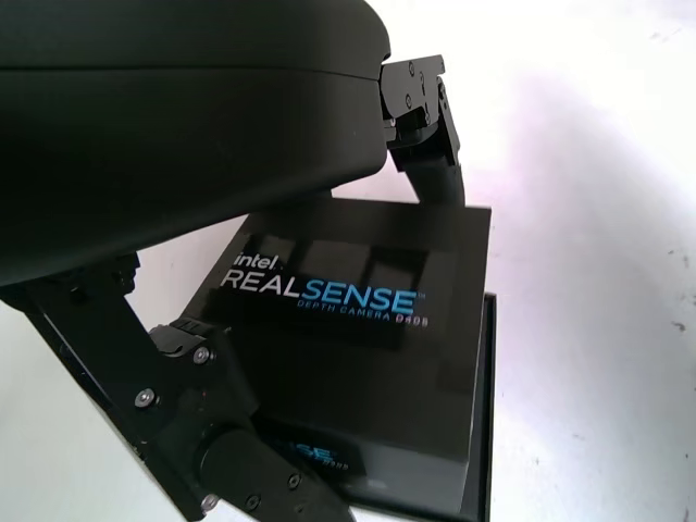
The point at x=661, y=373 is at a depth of nineteen centimetres.
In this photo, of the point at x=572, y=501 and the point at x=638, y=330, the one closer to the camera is the point at x=572, y=501.
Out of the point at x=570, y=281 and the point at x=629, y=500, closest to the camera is the point at x=629, y=500.
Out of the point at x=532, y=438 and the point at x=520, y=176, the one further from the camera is the point at x=520, y=176.
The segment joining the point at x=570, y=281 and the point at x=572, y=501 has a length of ten centimetres.
